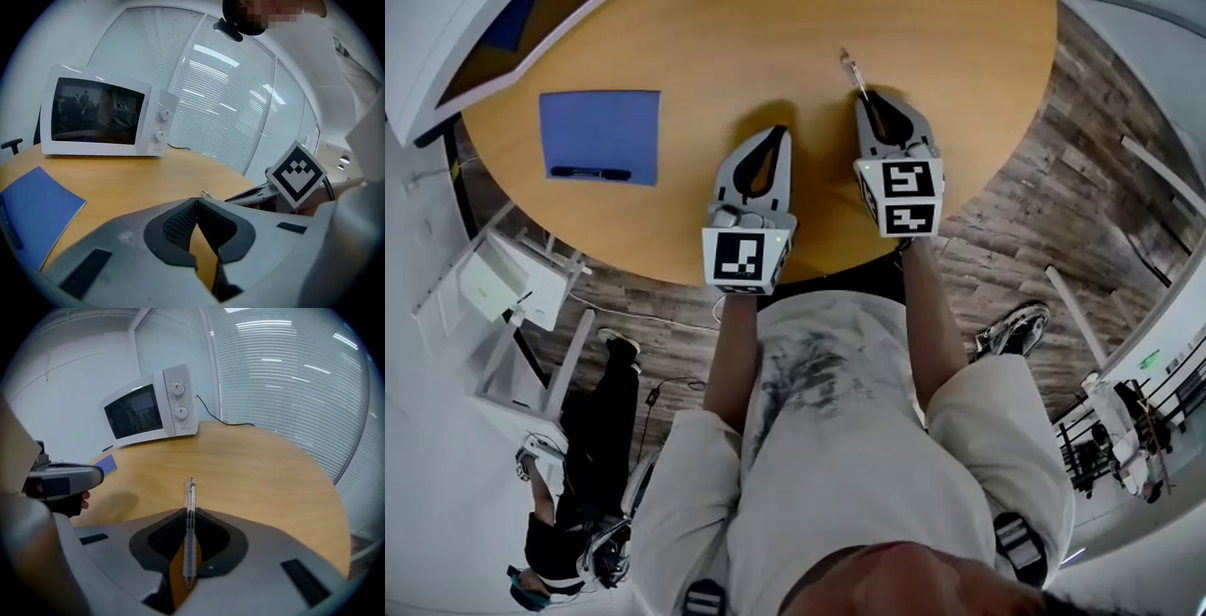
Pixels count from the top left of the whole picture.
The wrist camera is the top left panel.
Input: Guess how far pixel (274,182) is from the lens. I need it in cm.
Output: It's 9.2 centimetres away.
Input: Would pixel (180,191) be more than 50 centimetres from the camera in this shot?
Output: no
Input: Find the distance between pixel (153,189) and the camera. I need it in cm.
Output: Its depth is about 19.4 centimetres.
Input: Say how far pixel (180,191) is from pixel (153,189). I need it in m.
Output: It comes to 0.068 metres.
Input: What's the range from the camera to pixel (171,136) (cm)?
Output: Close to 71.5 centimetres.
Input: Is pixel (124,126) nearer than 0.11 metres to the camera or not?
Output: no
